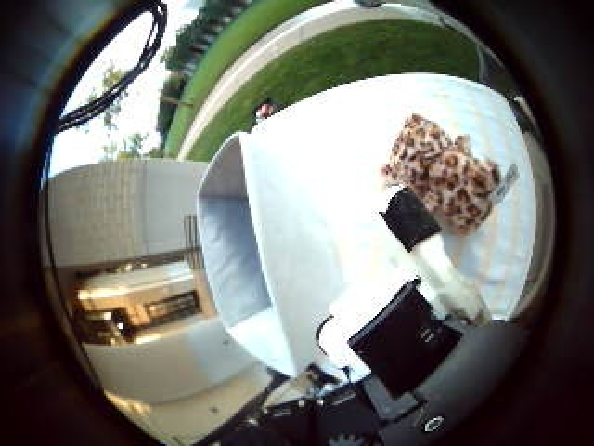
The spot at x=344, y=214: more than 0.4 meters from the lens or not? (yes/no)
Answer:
no
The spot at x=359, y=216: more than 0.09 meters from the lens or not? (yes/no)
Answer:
yes
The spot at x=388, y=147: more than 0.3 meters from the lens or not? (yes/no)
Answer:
no
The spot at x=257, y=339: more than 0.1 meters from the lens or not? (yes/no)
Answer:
yes
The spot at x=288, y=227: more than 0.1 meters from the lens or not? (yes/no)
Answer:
yes
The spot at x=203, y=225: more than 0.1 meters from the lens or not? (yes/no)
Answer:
yes
